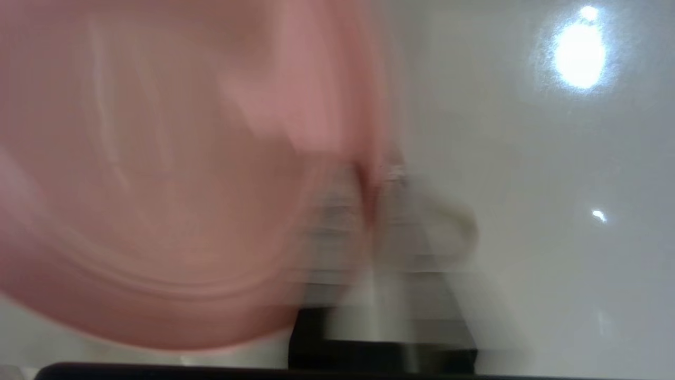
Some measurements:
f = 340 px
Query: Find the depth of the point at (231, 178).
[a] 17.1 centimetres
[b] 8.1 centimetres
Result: [a] 17.1 centimetres
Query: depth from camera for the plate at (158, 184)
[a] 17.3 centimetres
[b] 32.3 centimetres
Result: [a] 17.3 centimetres
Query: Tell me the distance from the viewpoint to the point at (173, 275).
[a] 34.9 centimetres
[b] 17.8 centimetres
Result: [b] 17.8 centimetres
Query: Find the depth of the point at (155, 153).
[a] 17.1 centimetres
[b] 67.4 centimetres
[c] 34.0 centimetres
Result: [a] 17.1 centimetres
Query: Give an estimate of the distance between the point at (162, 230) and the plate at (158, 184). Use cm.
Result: 2.4 centimetres
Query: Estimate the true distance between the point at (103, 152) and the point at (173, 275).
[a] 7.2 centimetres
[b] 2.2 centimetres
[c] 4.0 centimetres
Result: [a] 7.2 centimetres
